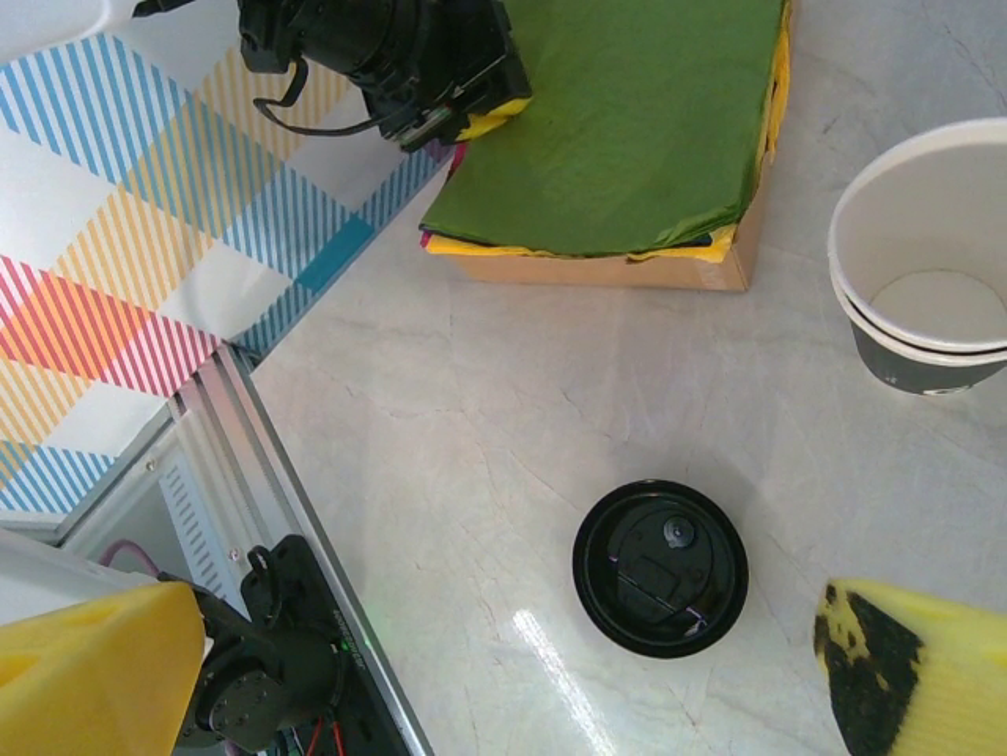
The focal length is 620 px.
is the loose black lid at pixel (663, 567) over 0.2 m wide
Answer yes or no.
no
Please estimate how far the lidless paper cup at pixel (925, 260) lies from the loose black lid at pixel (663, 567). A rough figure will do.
0.20 m
